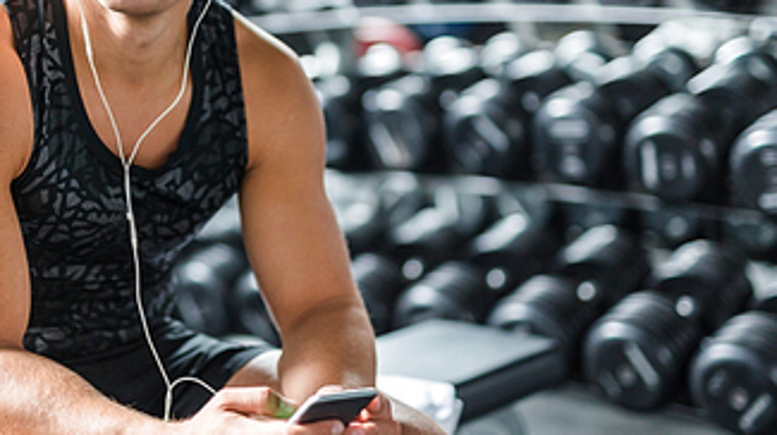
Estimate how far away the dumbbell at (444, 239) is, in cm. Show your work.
Endpoints: (402, 273), (486, 199)
Physical span ≈ 30.0 cm
Apparent span = sqrt((486 - 402)^2 + (273 - 199)^2) = 112 px
Focal length ≈ 1130 px
Depth = focal length * physical span / apparent span = 1130 * 30.0 / 112 = 302.7 cm
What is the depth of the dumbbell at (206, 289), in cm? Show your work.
Endpoints: (213, 243), (213, 336)
Physical span ≈ 25.0 cm
Apparent span = 336 - 243 = 93 px
Depth = focal length * physical span / apparent span = 1130 * 25.0 / 93 = 303.8 cm
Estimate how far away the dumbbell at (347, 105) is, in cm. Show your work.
Endpoints: (330, 43), (330, 168)
Physical span ≈ 34.2 cm
Apparent span = 168 - 43 = 125 px
Depth = focal length * physical span / apparent span = 1130 * 34.2 / 125 = 309.2 cm
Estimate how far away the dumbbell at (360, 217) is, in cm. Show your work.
Endpoints: (352, 198), (372, 247)
Physical span ≈ 14.2 cm
Apparent span = sqrt((372 - 352)^2 + (247 - 198)^2) = 53 px
Depth = focal length * physical span / apparent span = 1130 * 14.2 / 53 = 302.8 cm
